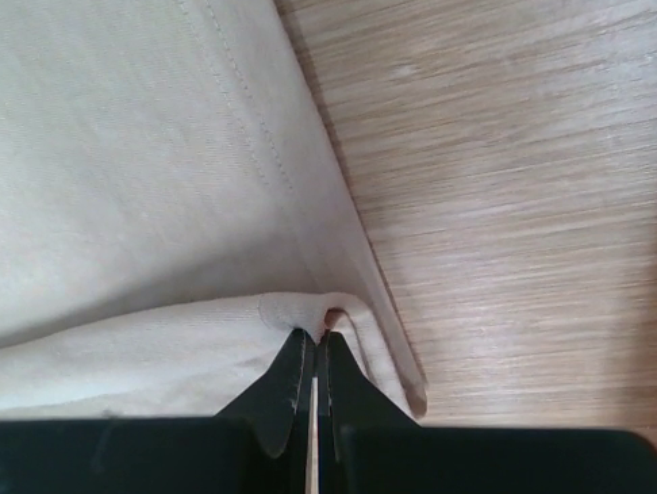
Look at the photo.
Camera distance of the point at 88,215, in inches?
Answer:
6.9
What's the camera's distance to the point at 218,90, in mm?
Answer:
141
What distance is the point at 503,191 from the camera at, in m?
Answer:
0.144
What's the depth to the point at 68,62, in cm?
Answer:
14.3
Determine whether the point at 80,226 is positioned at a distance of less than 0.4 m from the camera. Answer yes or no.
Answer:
Yes.
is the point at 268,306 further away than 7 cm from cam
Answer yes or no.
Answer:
Yes.
